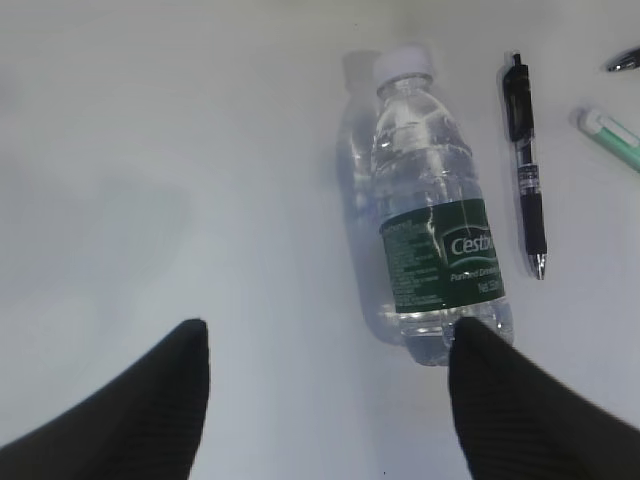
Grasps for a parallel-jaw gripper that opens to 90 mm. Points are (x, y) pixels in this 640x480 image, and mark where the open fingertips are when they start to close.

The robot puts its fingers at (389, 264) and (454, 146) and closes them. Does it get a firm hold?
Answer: No

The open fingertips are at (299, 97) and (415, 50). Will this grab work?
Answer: No

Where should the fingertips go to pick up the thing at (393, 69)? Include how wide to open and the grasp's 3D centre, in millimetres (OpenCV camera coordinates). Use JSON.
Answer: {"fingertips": [[358, 214], [485, 189]], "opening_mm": 77, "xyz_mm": [59, -13, 286]}

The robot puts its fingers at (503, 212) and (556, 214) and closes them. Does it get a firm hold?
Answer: Yes

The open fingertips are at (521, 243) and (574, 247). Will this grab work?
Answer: No

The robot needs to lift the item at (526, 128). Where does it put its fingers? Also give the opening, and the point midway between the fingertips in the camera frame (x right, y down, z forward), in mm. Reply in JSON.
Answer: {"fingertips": [[499, 174], [552, 177]], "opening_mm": 35, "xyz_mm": [133, -31, 320]}

